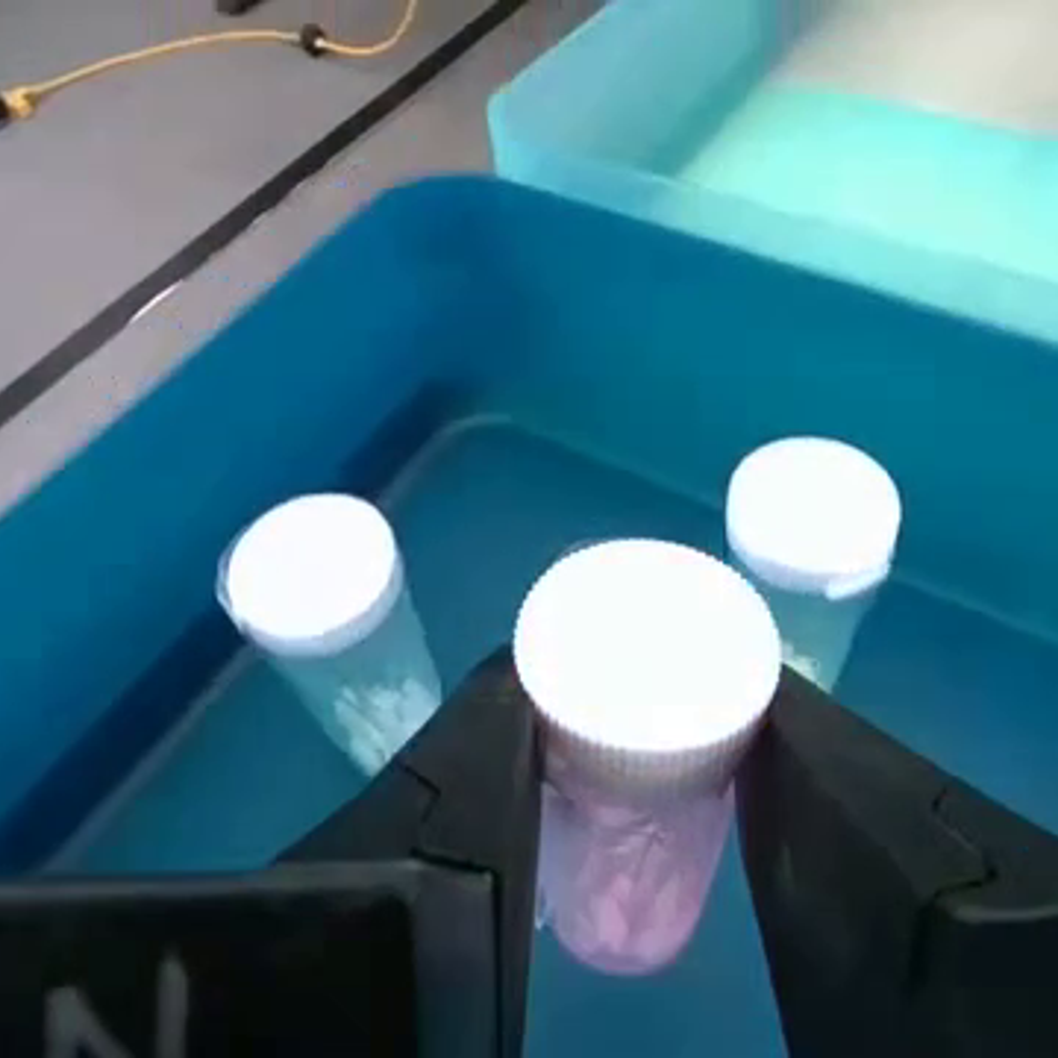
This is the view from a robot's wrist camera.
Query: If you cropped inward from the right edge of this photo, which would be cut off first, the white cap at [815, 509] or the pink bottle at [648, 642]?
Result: the white cap
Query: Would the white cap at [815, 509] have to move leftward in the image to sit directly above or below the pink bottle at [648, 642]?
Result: yes
